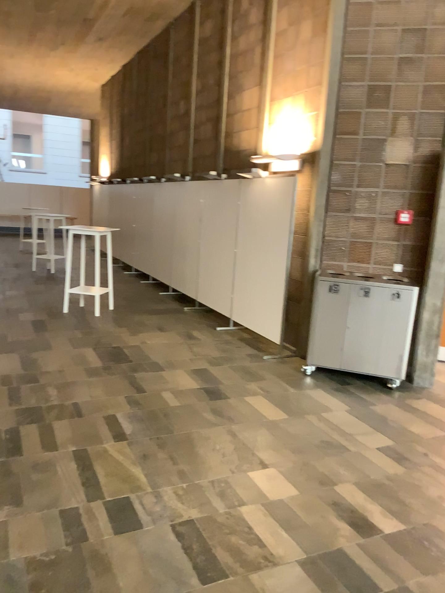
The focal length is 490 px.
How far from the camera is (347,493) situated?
2838mm

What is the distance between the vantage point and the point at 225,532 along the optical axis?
7.93 ft

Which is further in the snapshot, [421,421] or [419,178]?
[419,178]

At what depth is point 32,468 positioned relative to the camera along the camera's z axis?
288cm

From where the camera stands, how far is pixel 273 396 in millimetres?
4230

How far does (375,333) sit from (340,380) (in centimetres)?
56

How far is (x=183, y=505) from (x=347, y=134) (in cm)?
388

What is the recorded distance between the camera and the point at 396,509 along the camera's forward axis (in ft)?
8.89

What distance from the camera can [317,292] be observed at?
15.4 ft

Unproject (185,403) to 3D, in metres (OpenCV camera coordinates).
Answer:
(-0.29, 0.91, 3.94)

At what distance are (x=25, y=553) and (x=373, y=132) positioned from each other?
452 cm

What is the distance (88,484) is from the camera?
2752mm

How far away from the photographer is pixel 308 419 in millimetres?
3816

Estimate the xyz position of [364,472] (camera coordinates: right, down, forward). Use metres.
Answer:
(0.89, 1.14, 3.08)

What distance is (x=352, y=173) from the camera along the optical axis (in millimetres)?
4980

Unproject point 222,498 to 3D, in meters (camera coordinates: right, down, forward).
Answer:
(0.00, 1.15, 2.71)

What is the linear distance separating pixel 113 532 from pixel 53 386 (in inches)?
77.0

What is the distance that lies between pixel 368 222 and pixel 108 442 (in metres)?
3.30

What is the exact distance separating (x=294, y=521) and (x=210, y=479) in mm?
560
